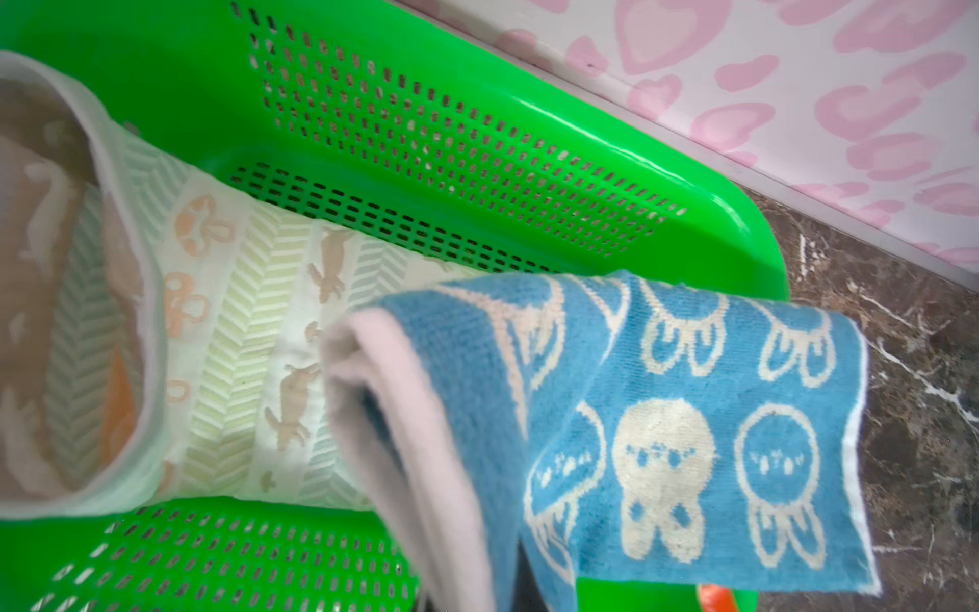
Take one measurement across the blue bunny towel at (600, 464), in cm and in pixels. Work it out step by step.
Real span ~ 13.4 cm
Edges: (591, 278), (607, 580)
Span in pixels = sqrt((607 - 591)**2 + (580 - 278)**2) = 302 px
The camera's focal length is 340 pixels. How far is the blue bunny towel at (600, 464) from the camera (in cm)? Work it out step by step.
Distance from the camera = focal length * real span / span in pixels = 340 * 13.4 / 302 = 15.1 cm
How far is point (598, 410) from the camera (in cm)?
15.2
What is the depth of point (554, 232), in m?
0.24
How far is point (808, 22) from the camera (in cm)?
22.0
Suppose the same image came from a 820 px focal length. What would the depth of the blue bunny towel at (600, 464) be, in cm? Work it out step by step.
Distance from the camera = focal length * real span / span in pixels = 820 * 13.4 / 302 = 36.4 cm
